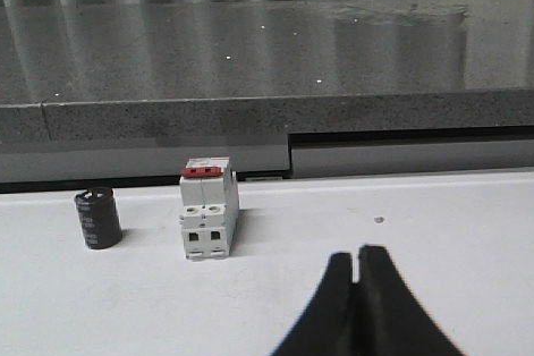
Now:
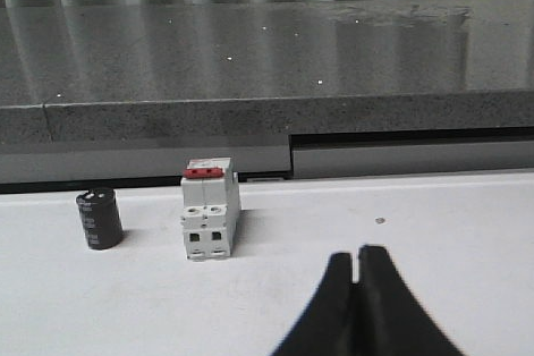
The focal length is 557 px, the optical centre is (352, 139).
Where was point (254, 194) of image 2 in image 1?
[253, 193]
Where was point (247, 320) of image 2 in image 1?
[246, 319]
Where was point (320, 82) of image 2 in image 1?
[319, 81]
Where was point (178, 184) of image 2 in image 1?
[177, 183]
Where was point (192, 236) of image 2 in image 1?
[190, 235]
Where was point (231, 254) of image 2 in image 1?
[230, 254]
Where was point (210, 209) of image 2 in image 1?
[208, 208]
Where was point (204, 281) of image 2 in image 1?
[203, 281]
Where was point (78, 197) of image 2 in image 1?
[76, 197]
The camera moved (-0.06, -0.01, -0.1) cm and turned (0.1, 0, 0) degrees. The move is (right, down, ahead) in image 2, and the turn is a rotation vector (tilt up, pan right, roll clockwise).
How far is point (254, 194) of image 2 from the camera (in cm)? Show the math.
Match in image 1: (253, 193)
Lens distortion: small
Without the rotation = (253, 193) rotated by (-0.1, 0, 0) degrees = (253, 194)
Shift in x = 253 − 254 = -1 px, too small to triangulate
Estimated depth ≈ 56.3 cm
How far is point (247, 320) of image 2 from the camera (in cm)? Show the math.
Match in image 1: (246, 319)
Lens distortion: small
Without the rotation = (246, 319) rotated by (-0.1, 0, 0) degrees = (246, 320)
Shift in x = 246 − 247 = -1 px, too small to triangulate
Estimated depth ≈ 39.4 cm
